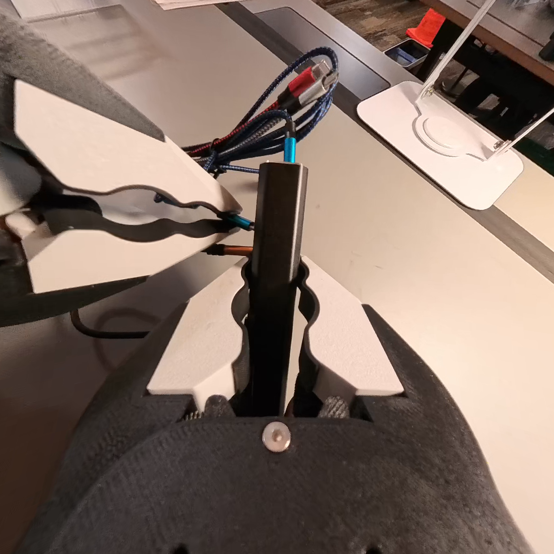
Q: Estimate the true distance between pixel [288, 515] and pixel [514, 512].
Options: 0.260 m | 0.530 m
A: 0.260 m
Q: Estimate the true distance between pixel [185, 363] and pixel [77, 16].
Options: 0.247 m | 0.527 m
A: 0.527 m
Q: Estimate the true distance between pixel [236, 265] and pixel [277, 24].
Options: 0.510 m | 1.033 m
A: 0.510 m
Q: How far into the scene is pixel [104, 374], counting from the camera?
Options: 0.170 m | 0.255 m
A: 0.170 m
